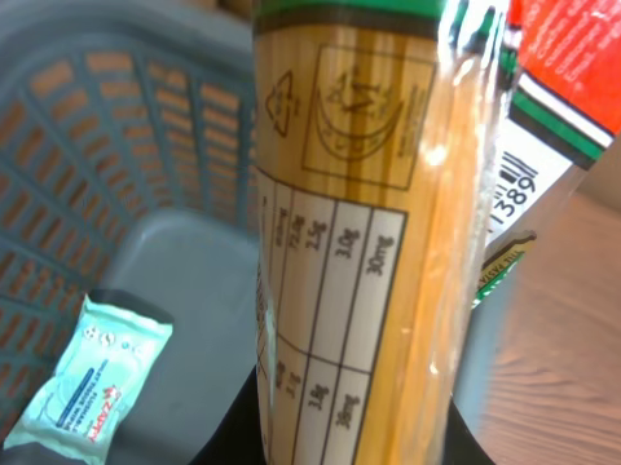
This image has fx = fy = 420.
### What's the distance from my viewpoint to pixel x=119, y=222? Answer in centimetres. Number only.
39.5

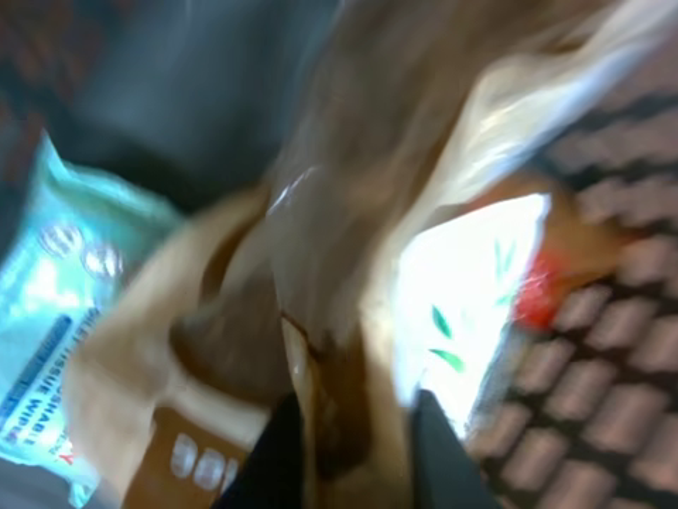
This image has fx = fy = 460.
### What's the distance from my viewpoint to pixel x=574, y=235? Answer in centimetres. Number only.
21.4

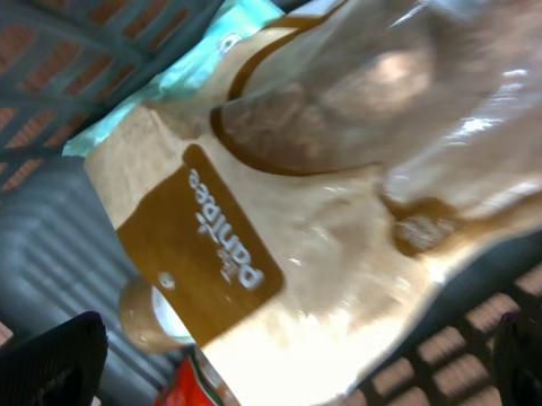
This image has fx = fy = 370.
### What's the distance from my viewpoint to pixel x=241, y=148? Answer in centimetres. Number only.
14.9

